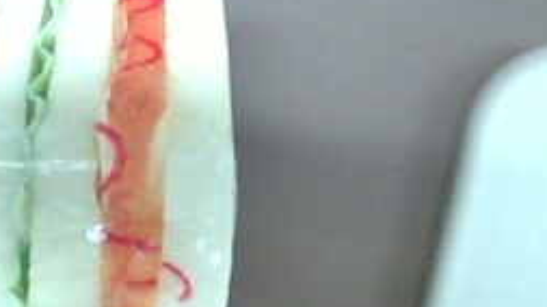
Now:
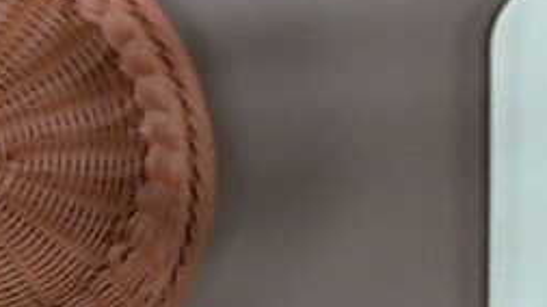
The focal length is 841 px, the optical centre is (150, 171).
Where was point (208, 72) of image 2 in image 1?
hidden
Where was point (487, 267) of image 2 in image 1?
out of view
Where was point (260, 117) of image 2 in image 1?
hidden
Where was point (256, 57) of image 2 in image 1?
hidden
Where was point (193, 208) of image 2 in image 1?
hidden
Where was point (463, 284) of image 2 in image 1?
out of view
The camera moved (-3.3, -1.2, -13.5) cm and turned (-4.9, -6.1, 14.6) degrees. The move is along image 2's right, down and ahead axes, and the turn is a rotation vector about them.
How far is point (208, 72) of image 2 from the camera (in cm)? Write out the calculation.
In image 1: hidden, so can't triangulate
Depth by eye ~ 44.5 cm
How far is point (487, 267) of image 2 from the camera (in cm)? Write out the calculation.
In image 1: out of view, so can't triangulate
Depth by eye ~ 47.1 cm
